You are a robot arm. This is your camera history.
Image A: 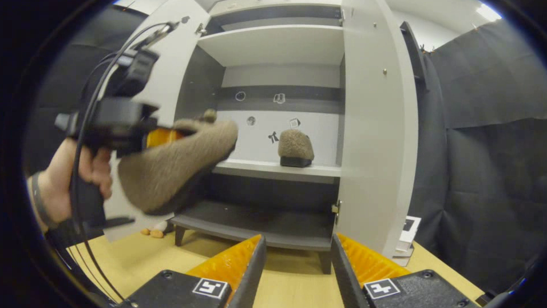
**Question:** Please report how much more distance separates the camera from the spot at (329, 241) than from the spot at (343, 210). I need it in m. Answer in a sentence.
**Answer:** Along the depth axis, the spot at (329, 241) lies beyond the spot at (343, 210) by 0.079 m.

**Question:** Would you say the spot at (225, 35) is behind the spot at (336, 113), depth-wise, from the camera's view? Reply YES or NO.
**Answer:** NO

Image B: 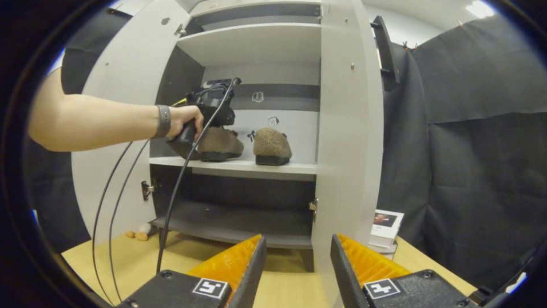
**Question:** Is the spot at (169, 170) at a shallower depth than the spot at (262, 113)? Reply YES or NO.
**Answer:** YES

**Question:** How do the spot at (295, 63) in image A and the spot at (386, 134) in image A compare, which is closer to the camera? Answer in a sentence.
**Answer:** Between the spot at (386, 134) in image A and the spot at (295, 63) in image A, the nearer to the camera turns out to be the spot at (386, 134) in image A.

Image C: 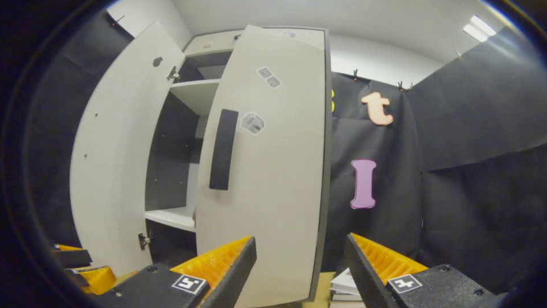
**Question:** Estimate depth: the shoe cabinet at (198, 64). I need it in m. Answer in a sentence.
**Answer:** From the lens, the shoe cabinet at (198, 64) is about 0.608 m away.

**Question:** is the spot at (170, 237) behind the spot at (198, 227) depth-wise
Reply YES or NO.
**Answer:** YES

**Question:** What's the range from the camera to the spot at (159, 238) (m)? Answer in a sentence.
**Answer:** In camera coordinates, the spot at (159, 238) has a depth of 0.450 m.

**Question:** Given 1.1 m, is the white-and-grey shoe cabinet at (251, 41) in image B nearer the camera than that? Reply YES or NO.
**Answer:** YES

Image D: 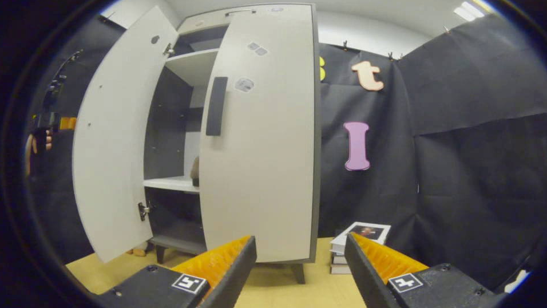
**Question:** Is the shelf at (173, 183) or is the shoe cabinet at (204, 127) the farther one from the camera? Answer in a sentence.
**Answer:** Comparing the shoe cabinet at (204, 127) and the shelf at (173, 183), the more distant object is the shelf.

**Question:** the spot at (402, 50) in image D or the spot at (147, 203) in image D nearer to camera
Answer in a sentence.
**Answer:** Of the spot at (147, 203) in image D and the spot at (402, 50) in image D, the one nearer the lens is the spot at (147, 203) in image D.

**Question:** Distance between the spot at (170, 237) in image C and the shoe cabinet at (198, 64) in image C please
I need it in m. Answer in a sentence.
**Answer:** The spot at (170, 237) in image C and the shoe cabinet at (198, 64) in image C sit about 0.735 m from each other.

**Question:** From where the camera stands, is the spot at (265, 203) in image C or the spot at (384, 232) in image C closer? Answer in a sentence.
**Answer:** Out of the spot at (265, 203) in image C and the spot at (384, 232) in image C, closest to the camera is the spot at (265, 203) in image C.

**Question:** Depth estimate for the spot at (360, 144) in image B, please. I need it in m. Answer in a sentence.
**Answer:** Looking through the camera, the spot at (360, 144) in image B is about 0.148 m away.

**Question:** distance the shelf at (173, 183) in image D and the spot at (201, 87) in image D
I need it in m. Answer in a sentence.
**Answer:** The vector from the shelf at (173, 183) in image D to the spot at (201, 87) in image D has a length of 0.525 m.

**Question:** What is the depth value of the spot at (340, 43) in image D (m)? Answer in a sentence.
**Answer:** Along the camera's viewing axis, the spot at (340, 43) in image D is 1.046 m out.

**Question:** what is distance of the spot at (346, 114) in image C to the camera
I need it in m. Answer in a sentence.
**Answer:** Along the camera's viewing axis, the spot at (346, 114) in image C is 1.001 m out.

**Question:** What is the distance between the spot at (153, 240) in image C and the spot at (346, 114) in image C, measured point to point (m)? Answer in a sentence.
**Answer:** A straight line from the spot at (153, 240) in image C to the spot at (346, 114) in image C would be 1.146 m long.

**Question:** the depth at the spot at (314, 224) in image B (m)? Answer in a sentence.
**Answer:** The z-distance from the camera to the spot at (314, 224) in image B is 0.353 m.

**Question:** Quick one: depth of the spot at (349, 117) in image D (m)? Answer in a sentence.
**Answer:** The spot at (349, 117) in image D appears at a camera distance of 0.933 m.

